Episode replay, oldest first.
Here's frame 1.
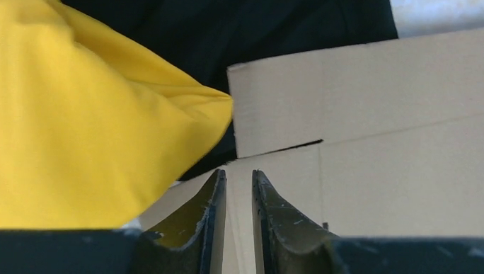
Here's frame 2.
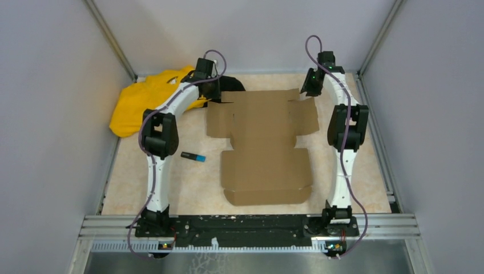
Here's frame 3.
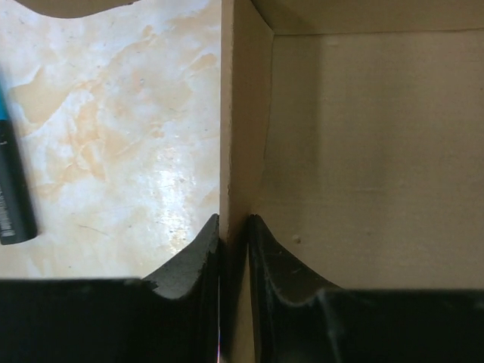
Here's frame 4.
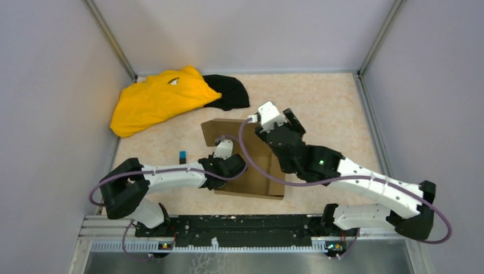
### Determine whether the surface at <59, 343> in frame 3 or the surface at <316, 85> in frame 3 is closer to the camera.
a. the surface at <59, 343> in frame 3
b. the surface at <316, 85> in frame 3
a.

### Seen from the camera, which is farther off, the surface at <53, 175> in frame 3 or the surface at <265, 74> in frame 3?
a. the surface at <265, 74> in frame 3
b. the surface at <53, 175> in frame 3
b.

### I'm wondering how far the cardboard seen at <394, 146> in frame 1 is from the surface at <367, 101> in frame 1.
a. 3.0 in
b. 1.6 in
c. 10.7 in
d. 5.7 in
b.

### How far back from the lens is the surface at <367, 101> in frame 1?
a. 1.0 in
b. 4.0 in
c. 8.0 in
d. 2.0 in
c.

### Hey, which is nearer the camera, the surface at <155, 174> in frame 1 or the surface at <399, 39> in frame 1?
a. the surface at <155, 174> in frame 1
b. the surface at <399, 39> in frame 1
a.

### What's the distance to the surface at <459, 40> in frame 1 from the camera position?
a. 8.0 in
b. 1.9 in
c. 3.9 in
a.

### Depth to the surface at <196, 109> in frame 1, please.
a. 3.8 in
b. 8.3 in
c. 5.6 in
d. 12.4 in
c.

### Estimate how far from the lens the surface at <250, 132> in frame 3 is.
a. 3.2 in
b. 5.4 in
b.

